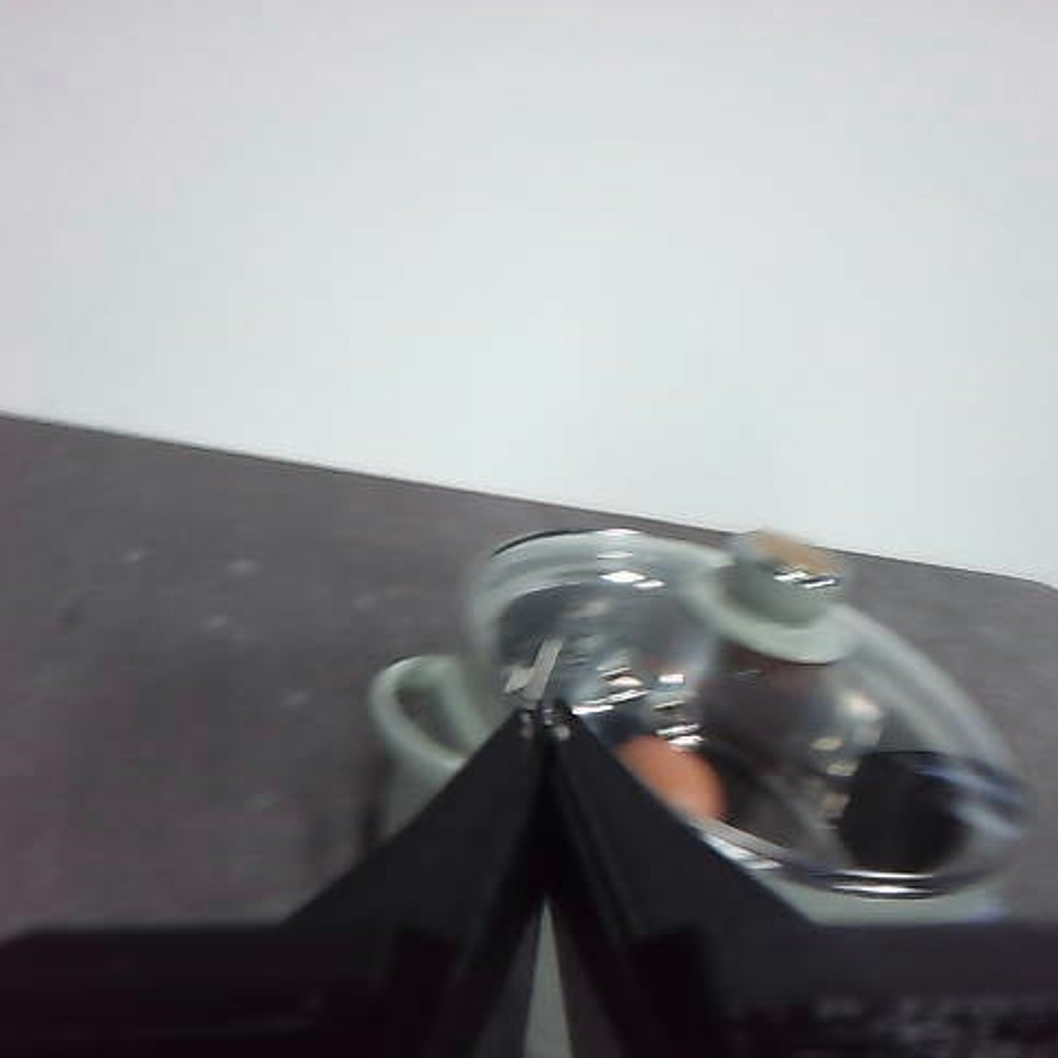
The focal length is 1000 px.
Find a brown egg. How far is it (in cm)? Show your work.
Pixel: (682, 776)
Edges: (634, 737), (724, 813)
Size in the image = √((724 − 634)² + (813 − 737)²) = 118 px
Physical size ≈ 4.8 cm
Depth = focal length × physical size ÷ size in the image = 1000 × 4.8 ÷ 118 = 40.7 cm
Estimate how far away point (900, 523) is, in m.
1.077
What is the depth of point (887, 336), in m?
0.954
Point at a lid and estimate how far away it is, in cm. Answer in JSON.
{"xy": [807, 739], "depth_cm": 47.7}
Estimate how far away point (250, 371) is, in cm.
80.9
